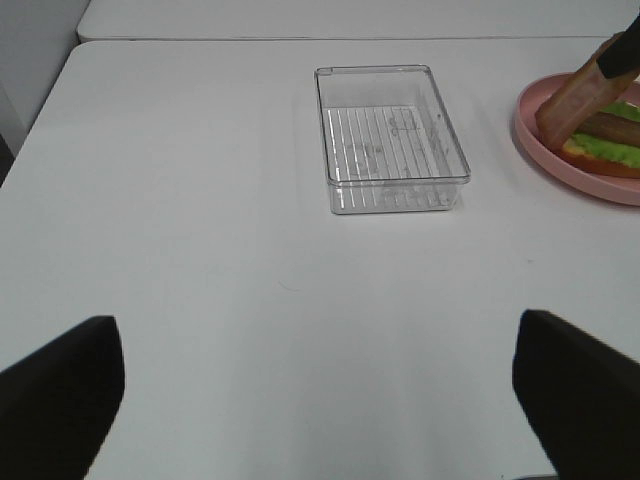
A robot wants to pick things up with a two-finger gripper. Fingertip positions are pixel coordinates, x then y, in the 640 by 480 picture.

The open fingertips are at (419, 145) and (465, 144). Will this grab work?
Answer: Yes

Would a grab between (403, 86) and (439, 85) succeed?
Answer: No

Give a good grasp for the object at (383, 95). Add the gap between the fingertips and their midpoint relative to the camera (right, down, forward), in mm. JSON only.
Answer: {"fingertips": [[418, 134], [457, 132]], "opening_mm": 43, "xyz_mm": [130, -92, 537]}

